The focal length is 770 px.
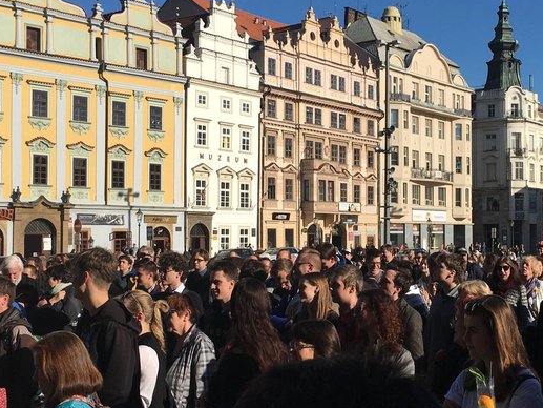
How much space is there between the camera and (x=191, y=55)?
148ft

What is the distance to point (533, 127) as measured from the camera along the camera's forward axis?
71843mm

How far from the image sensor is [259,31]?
178 feet

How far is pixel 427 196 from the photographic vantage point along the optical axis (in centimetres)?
6130

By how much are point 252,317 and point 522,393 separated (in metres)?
1.75

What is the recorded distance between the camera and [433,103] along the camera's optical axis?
61242 millimetres

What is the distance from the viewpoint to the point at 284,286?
33.3 ft

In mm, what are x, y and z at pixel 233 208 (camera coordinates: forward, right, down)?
(46895, -2263, 285)

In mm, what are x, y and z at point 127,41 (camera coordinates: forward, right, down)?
(42556, -7803, -8851)

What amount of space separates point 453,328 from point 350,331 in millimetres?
978

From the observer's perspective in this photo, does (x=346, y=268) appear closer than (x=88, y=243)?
Yes

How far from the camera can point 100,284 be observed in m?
5.65

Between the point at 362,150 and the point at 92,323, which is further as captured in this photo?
the point at 362,150

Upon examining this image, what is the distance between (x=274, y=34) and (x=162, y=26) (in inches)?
373

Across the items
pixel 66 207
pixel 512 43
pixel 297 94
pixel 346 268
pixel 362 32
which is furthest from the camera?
pixel 512 43

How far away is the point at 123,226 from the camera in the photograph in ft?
138

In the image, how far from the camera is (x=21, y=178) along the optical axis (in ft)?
126

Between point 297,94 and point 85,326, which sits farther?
point 297,94

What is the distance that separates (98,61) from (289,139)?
1410 cm

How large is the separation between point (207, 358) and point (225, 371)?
738mm

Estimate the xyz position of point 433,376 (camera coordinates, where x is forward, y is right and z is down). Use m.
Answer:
(5.59, 1.19, 1.27)

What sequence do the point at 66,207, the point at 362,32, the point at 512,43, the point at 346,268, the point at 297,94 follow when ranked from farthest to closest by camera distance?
the point at 512,43
the point at 362,32
the point at 297,94
the point at 66,207
the point at 346,268

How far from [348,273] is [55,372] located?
3.15 metres
